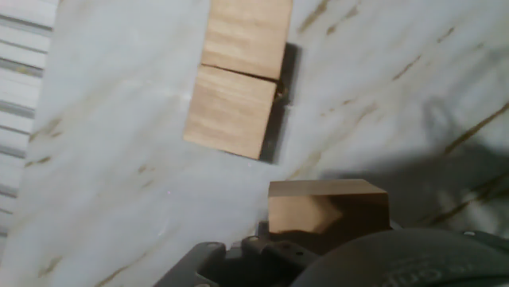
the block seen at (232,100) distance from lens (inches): 10.7
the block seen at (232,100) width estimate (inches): 2.3
